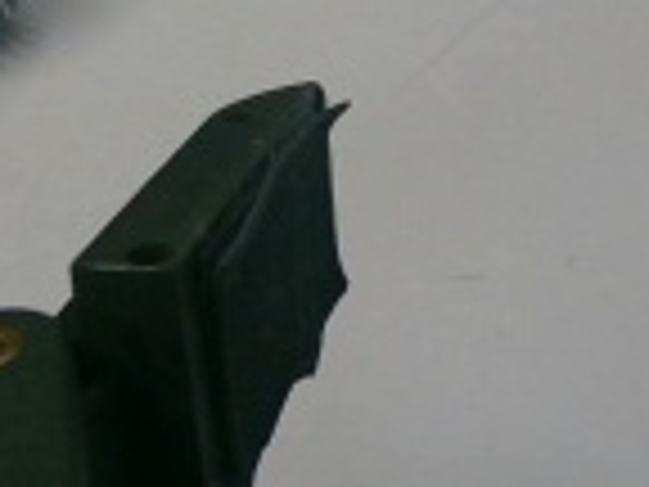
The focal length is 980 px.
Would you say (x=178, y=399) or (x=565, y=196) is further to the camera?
(x=565, y=196)

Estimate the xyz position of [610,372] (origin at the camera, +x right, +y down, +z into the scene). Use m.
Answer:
(0.053, 0.024, 0.178)

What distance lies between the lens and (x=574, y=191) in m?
0.217

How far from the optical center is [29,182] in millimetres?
276

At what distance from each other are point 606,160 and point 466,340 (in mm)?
62

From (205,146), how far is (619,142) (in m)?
0.160

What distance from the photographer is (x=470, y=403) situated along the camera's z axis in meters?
0.181

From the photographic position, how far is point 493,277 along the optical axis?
0.204 meters

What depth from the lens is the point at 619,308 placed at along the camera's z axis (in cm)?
18.8

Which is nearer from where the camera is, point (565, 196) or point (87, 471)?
point (87, 471)

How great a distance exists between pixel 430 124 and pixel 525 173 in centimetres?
3.5

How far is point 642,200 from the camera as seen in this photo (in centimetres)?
21.0

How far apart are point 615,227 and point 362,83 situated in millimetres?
97

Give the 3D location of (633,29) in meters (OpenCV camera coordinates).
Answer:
(0.087, -0.061, 0.265)

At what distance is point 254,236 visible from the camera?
0.272 ft

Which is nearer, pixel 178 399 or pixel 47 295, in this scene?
pixel 178 399

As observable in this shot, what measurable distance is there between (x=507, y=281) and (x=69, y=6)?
22.0 centimetres

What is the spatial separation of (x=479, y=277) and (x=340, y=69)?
102mm

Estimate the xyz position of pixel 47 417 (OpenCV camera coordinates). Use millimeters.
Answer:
(-16, 10, 68)

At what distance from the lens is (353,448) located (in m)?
0.182

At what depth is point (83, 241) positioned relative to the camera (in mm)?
249
